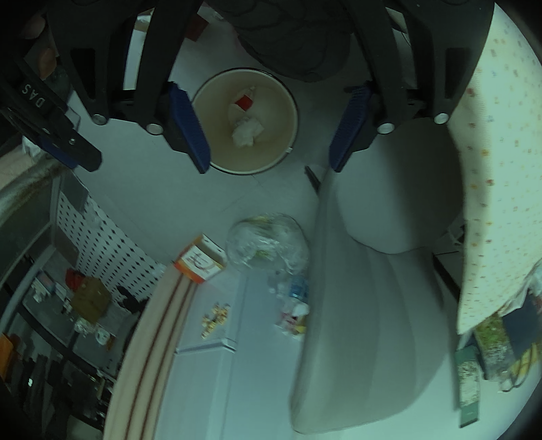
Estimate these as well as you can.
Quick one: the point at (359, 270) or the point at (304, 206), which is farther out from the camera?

The point at (304, 206).

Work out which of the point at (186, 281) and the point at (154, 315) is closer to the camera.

The point at (154, 315).

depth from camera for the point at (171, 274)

44.0in.

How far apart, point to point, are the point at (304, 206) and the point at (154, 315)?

37.1in.

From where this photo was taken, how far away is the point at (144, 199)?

39.5in.

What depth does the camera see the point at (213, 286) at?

41.5in.

